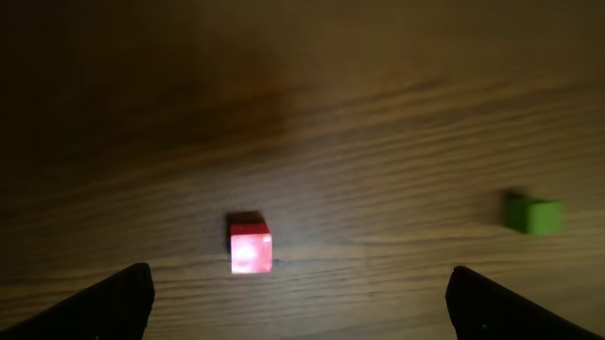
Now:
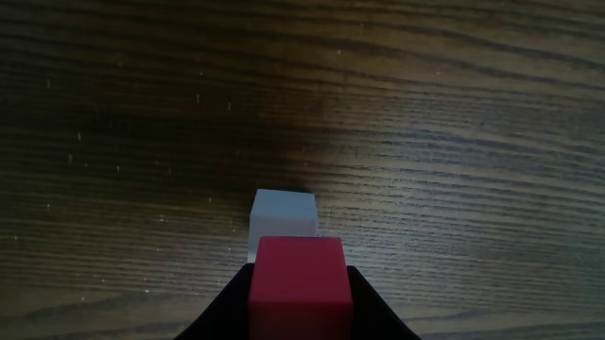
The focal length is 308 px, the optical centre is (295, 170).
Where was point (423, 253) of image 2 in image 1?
out of view
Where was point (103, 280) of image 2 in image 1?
out of view
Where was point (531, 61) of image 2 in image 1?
[491, 266]
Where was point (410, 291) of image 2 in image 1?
out of view
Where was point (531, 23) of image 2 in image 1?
[487, 250]
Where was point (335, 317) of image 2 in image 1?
moved
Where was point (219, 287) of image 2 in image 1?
on the gripper
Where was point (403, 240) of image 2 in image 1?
out of view
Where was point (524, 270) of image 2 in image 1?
out of view
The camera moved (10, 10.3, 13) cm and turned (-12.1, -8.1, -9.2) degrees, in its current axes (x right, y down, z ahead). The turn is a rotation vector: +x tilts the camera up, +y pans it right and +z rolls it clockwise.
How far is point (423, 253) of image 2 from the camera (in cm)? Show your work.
Same point in image 1: out of view, so can't triangulate
Estimated depth ≈ 14.9 cm
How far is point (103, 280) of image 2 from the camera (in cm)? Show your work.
Same point in image 1: out of view, so can't triangulate
Estimated depth ≈ 15.0 cm
